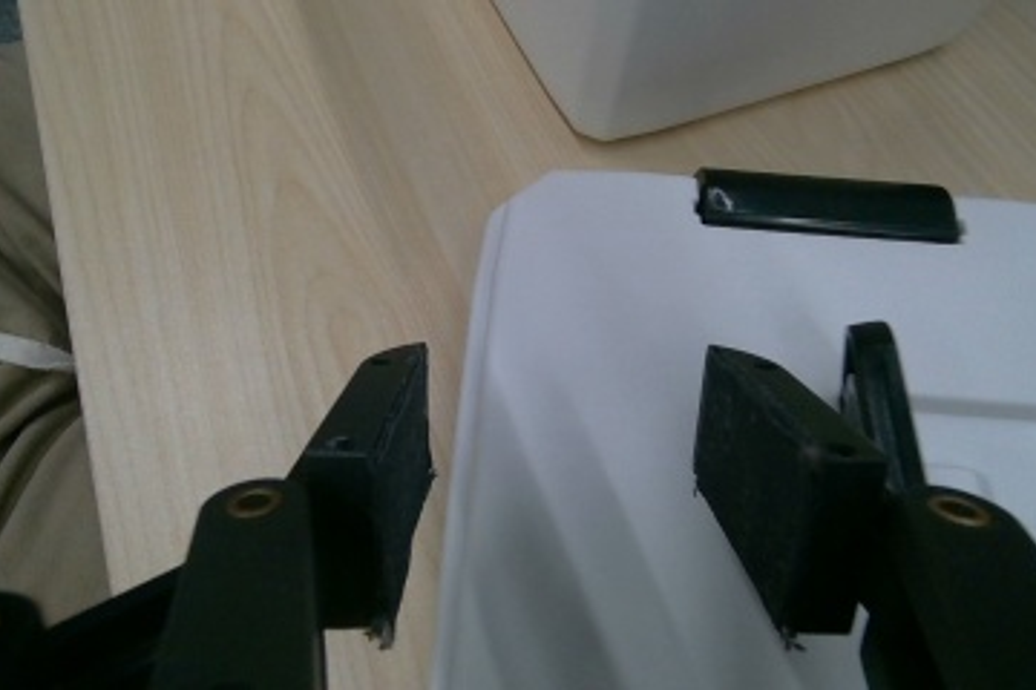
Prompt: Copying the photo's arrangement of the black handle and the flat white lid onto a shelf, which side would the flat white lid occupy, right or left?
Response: left

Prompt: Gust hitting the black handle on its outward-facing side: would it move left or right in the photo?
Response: left

